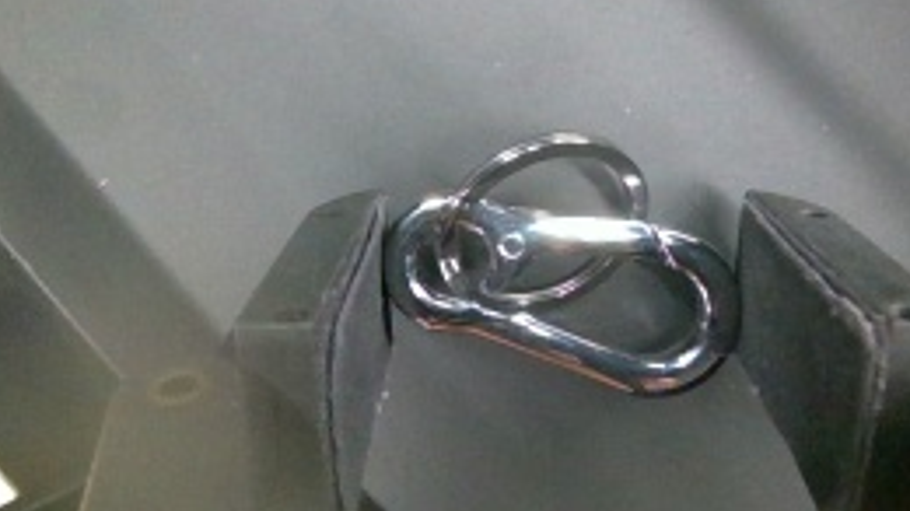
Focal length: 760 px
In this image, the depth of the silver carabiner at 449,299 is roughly 9.4 cm.
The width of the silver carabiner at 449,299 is 4.1 cm.
